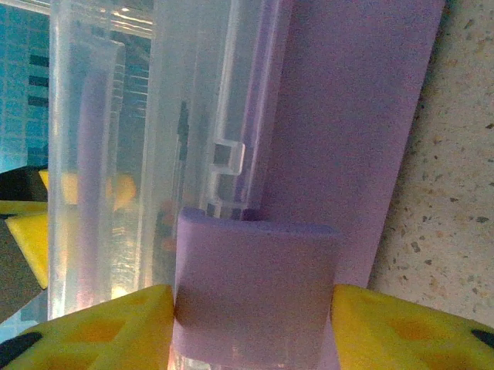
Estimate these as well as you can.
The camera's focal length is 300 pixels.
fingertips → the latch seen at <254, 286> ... 0.4 in
